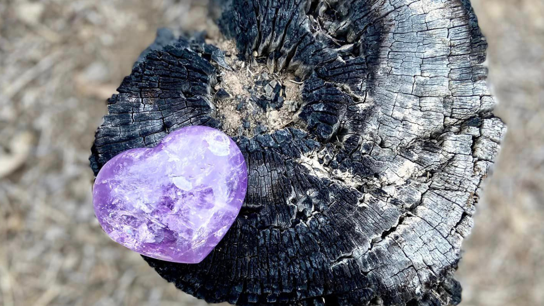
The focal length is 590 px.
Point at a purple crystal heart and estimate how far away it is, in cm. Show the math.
Pixel: (173, 194)
Opposite edges: (100, 224), (245, 165)
Size in pixels = sqrt((245 - 100)^2 + (224 - 165)^2) = 157 px
Real size ≈ 6.0 cm
Distance = focal length * real size / size in pixels = 590 * 6.0 / 157 = 22.5 cm
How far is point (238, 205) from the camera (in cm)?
22.8
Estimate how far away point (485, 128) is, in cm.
23.1
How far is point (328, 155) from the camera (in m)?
0.23
